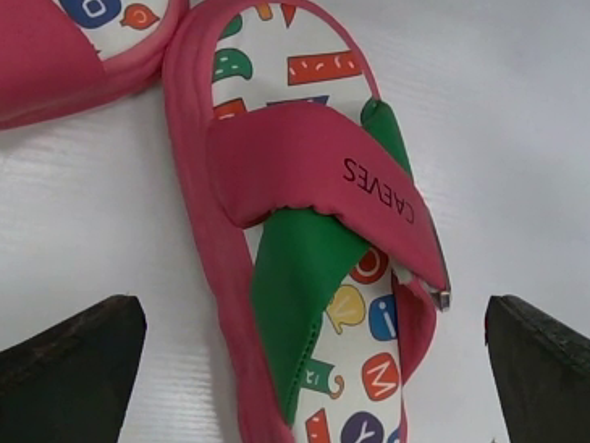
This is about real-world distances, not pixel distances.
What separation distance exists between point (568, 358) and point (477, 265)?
0.925 ft

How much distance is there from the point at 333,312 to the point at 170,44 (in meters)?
0.14

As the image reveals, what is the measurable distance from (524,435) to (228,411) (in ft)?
0.70

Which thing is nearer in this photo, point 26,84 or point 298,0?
point 26,84

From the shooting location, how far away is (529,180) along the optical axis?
15.24 inches

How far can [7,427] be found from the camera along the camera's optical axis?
0.305 feet

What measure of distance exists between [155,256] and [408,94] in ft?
0.53

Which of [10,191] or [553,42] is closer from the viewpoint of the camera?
[10,191]

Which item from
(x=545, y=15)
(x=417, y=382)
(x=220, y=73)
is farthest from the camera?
(x=545, y=15)

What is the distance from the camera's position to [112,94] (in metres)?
0.27

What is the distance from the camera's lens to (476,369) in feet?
1.23

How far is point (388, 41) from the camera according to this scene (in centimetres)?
34.5

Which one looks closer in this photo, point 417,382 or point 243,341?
point 243,341

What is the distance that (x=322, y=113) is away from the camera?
235mm

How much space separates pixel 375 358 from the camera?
0.30 meters

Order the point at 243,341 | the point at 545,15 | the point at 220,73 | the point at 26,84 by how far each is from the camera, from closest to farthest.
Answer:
the point at 26,84, the point at 220,73, the point at 243,341, the point at 545,15

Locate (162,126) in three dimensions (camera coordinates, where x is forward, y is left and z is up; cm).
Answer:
(29.8, 6.1, 4.4)

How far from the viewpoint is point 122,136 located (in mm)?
292

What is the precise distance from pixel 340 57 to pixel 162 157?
0.308 ft

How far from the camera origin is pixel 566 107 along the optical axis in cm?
39.8

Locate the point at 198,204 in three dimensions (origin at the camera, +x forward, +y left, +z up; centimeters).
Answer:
(27.4, 4.1, 0.7)

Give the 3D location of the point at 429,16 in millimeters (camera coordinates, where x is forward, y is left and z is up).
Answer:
(355, -76, 115)

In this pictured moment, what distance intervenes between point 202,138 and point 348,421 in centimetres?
14.4
